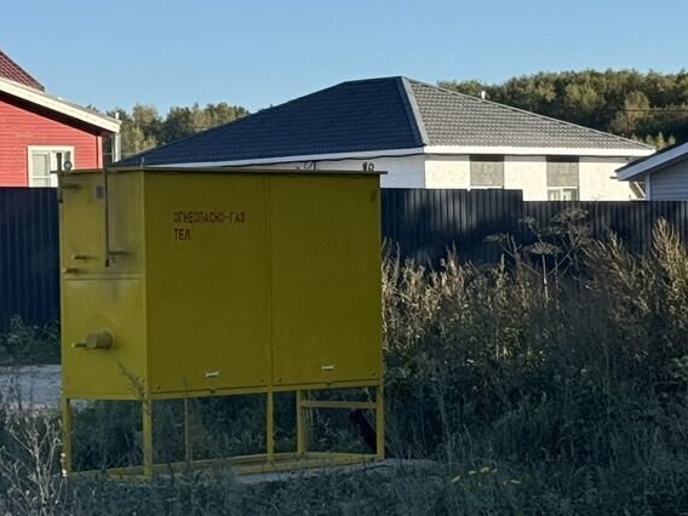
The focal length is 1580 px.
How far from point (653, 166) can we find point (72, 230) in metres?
27.4

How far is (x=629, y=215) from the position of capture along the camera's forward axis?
955 inches

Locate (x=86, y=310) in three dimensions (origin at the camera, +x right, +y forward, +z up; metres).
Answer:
(-1.56, 9.54, -0.32)

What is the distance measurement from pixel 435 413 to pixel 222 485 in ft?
10.5

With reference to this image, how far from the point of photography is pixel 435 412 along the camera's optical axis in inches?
425

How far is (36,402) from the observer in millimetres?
14488

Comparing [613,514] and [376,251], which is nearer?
[613,514]

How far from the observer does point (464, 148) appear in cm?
3238

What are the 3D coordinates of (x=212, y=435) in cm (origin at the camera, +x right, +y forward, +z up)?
(-88, 1058, -118)

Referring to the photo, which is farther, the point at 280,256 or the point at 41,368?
the point at 41,368

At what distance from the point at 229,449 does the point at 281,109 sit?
27.7m

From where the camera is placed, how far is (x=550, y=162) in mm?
35027

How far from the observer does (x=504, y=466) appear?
28.7 feet

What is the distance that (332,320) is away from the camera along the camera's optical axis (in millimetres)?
10083

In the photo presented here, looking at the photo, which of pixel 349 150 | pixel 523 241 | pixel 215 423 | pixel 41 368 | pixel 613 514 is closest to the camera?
pixel 613 514

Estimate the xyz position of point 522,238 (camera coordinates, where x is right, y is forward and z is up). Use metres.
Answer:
(2.59, 22.97, 0.29)

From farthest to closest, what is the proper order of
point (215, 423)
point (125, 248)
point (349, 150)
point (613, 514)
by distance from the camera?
point (349, 150), point (215, 423), point (125, 248), point (613, 514)

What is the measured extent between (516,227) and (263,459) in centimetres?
1376

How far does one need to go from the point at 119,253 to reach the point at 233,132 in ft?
93.8

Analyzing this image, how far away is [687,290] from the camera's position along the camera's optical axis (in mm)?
11149

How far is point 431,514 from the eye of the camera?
24.8 feet

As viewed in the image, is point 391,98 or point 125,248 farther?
point 391,98

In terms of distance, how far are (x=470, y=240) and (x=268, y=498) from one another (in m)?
15.1
